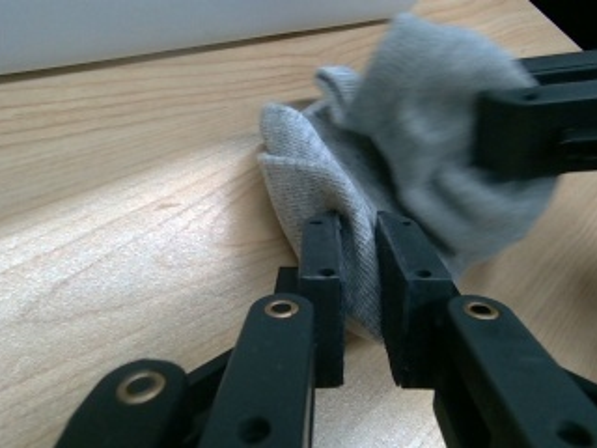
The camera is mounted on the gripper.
> Distance of point <196, 64> from the lens?
(1) 22.0 centimetres (2) 31.9 centimetres (3) 15.2 centimetres (4) 10.5 centimetres
(3) 15.2 centimetres
> how far is it point <258, 79> to point <409, 402>
(1) 4.1 centimetres (2) 12.7 centimetres (3) 22.3 centimetres (4) 7.2 centimetres
(2) 12.7 centimetres
> Could you check if point <467, 38> is closer to the camera than 20 centimetres?
(1) No (2) Yes
(2) Yes
